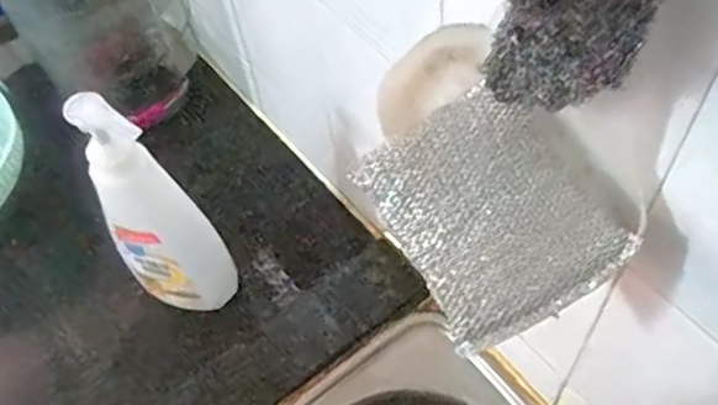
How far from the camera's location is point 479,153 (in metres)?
0.352

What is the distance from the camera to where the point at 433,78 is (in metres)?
0.389

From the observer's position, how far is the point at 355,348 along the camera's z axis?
681 millimetres

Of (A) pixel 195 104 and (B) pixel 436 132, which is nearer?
(B) pixel 436 132

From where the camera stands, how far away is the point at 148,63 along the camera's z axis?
2.617ft

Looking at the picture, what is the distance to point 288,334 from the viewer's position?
2.292 feet

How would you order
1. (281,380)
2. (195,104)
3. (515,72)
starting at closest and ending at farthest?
(515,72), (281,380), (195,104)

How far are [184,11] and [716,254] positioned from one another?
61.4 cm

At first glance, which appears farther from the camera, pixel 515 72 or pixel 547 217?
pixel 547 217

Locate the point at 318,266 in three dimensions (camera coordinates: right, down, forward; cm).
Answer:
(-4.1, 6.4, 73.9)

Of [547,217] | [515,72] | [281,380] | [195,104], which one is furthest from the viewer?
[195,104]

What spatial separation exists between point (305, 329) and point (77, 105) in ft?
0.994

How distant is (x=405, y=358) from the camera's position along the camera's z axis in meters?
0.675

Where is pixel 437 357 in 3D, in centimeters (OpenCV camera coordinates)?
(7.2, 14.3, 67.5)

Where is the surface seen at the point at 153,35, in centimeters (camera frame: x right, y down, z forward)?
(-22.1, -18.0, 78.5)

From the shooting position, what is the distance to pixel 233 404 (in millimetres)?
666

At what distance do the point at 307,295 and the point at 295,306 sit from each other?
1.7 cm

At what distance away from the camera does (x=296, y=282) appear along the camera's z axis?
73.2 centimetres

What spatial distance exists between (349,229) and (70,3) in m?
0.358

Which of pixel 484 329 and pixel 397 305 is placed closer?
pixel 484 329

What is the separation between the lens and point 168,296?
0.697 metres

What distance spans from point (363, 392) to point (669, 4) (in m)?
0.489

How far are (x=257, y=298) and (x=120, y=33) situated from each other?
12.36 inches
